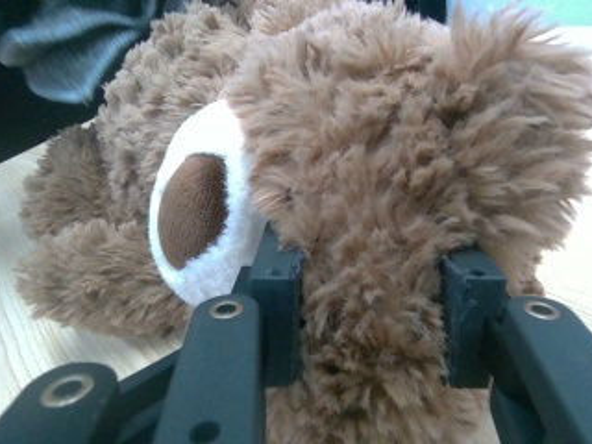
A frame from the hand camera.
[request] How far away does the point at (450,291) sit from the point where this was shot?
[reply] about 7.7 cm
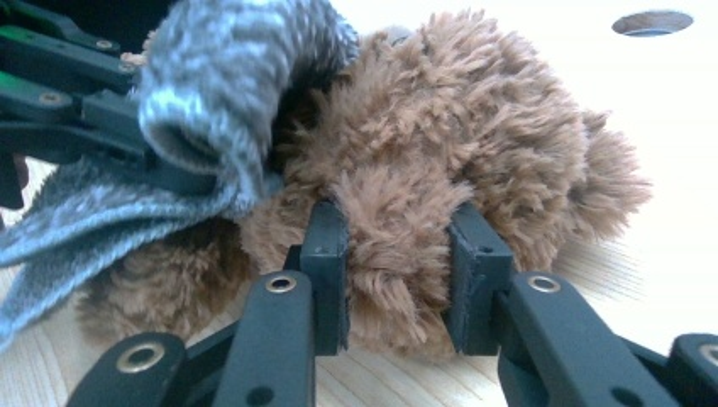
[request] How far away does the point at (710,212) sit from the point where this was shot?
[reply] about 15.9 cm
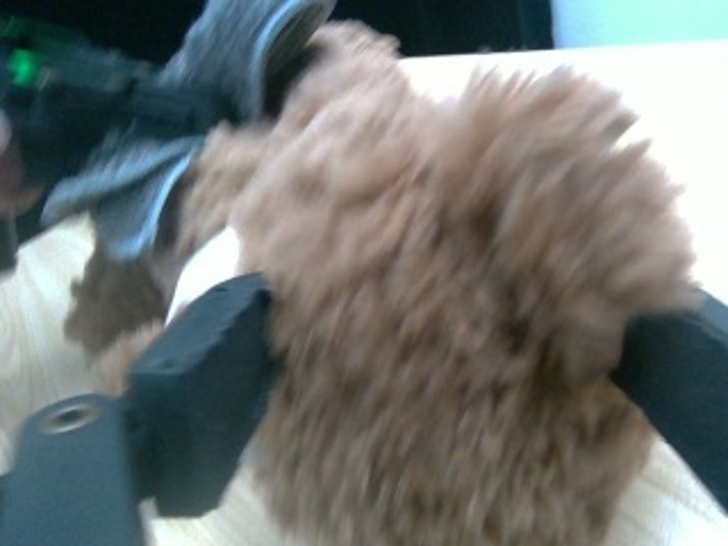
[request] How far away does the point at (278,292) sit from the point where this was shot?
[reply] about 9.2 cm
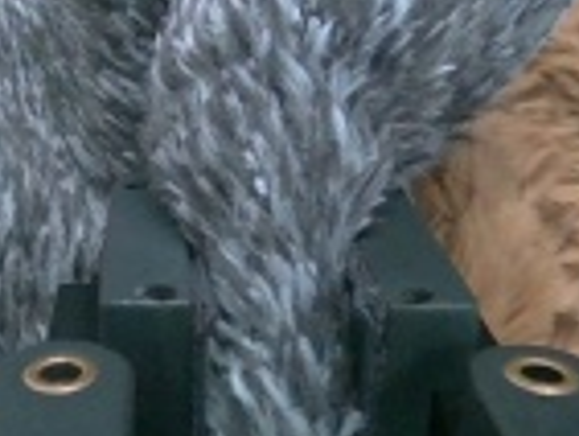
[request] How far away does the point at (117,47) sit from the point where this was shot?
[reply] about 12.1 cm
